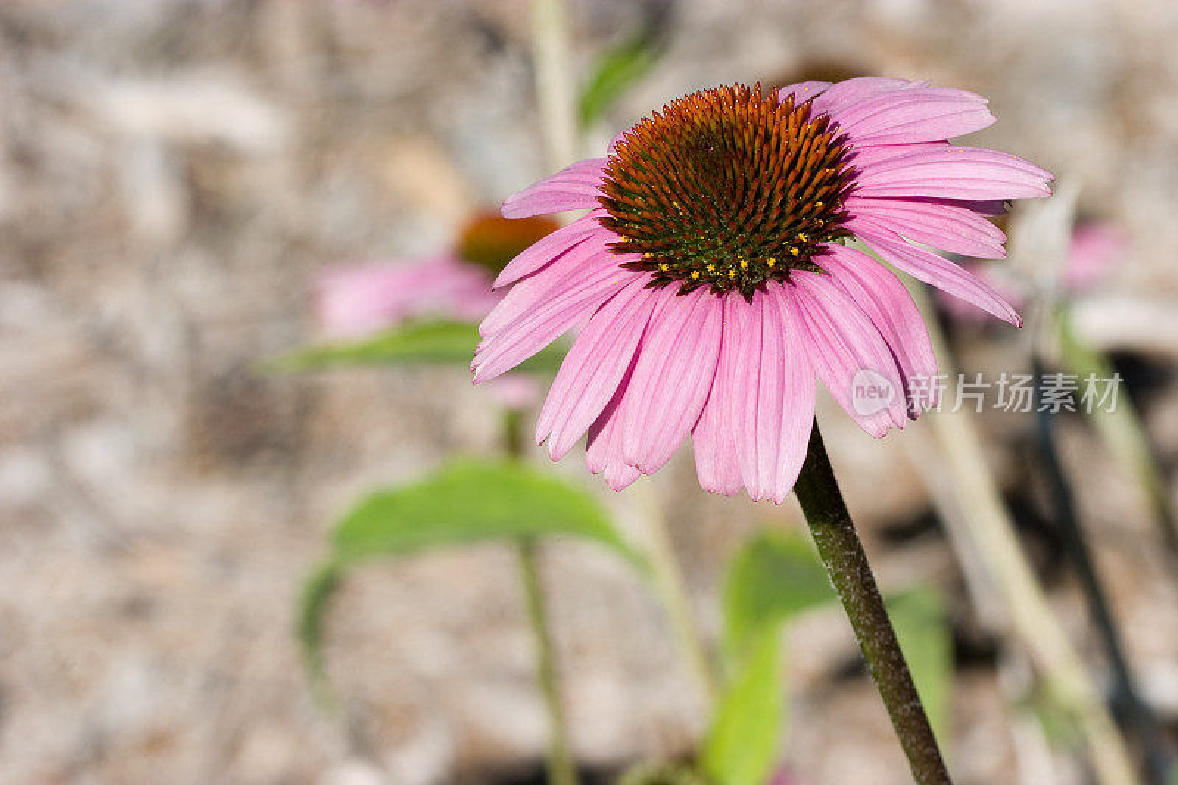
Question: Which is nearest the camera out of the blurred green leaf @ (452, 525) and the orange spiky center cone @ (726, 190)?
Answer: Checking the blurred green leaf @ (452, 525) against the orange spiky center cone @ (726, 190), the one with less depth is the orange spiky center cone.

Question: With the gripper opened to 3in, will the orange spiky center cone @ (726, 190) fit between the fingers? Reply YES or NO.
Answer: YES.

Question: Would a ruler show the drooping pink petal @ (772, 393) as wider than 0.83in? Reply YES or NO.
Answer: NO.

